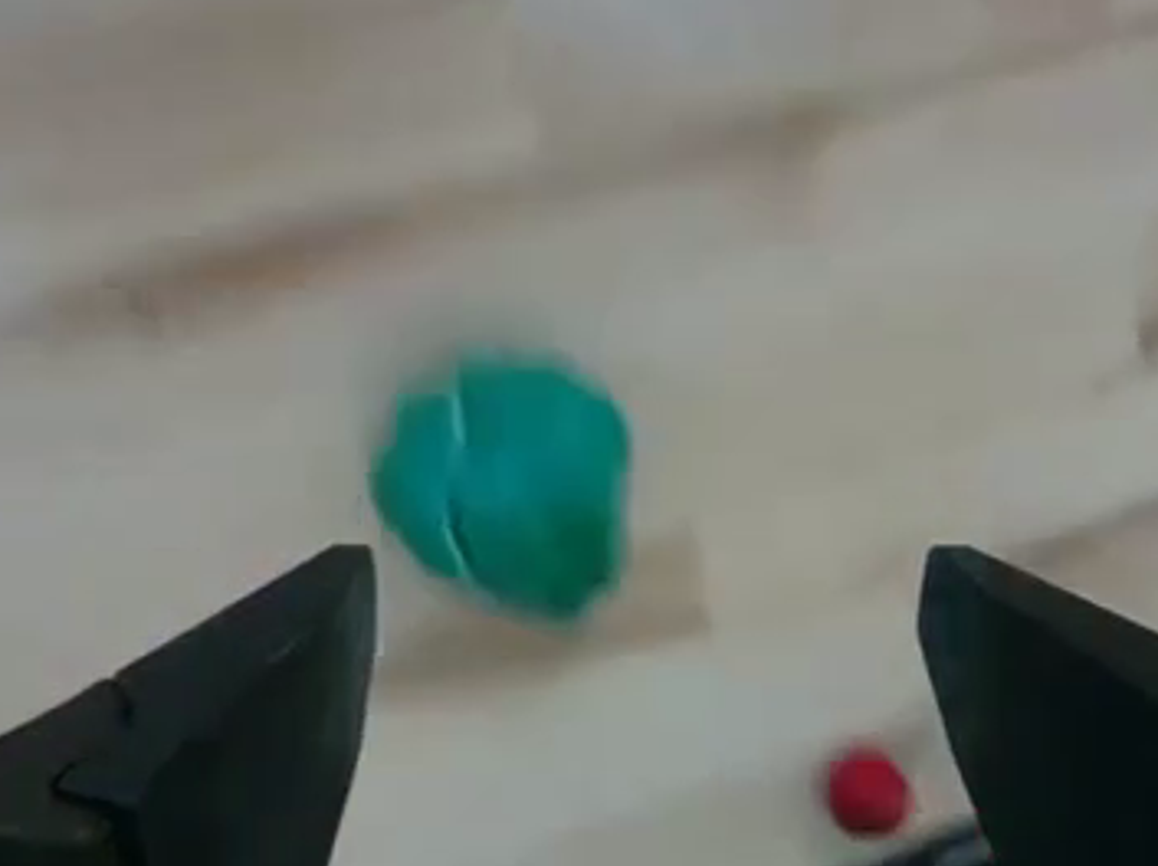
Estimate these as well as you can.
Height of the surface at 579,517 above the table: 2.9 centimeters
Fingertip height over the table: 11.8 centimeters
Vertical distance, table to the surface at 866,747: 0.0 centimeters
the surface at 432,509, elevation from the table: 2.6 centimeters
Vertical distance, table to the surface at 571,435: 2.4 centimeters
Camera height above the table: 20.5 centimeters
